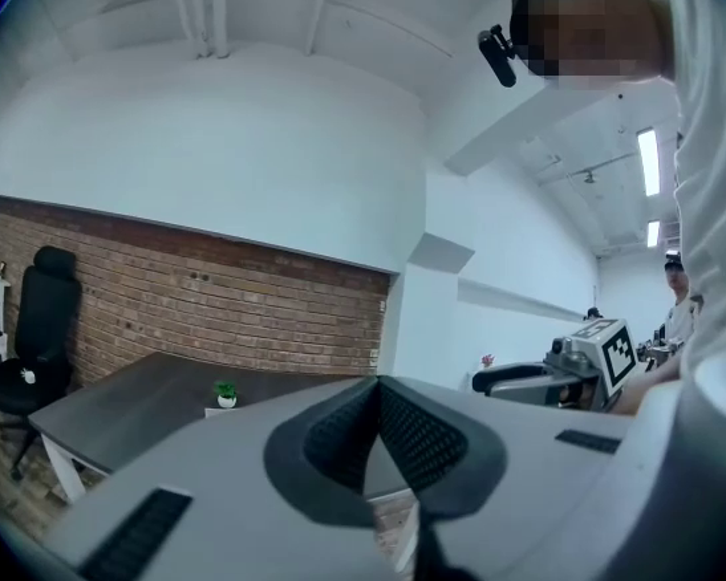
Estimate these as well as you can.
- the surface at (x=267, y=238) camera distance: 93.8 cm
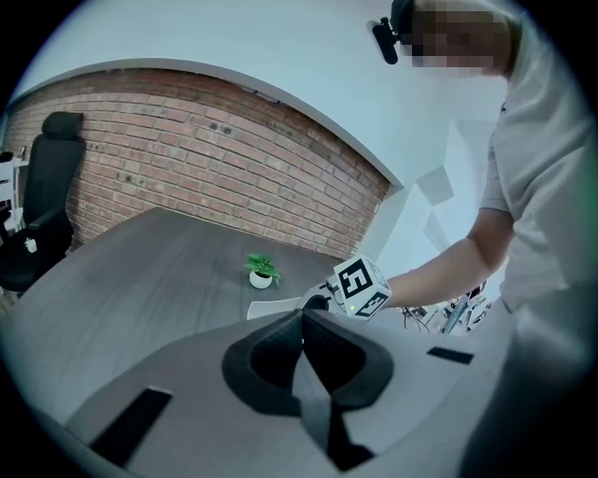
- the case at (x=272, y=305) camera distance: 28.8 cm
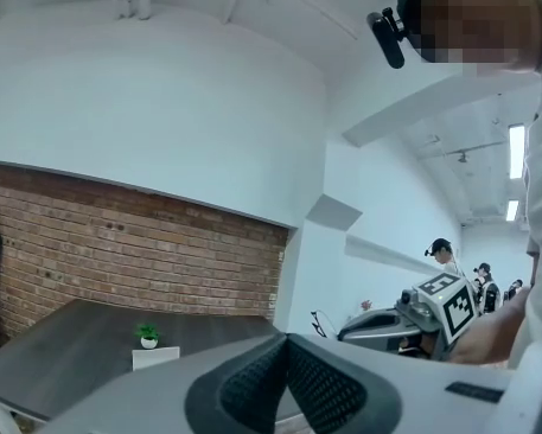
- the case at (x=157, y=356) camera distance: 44.2 cm
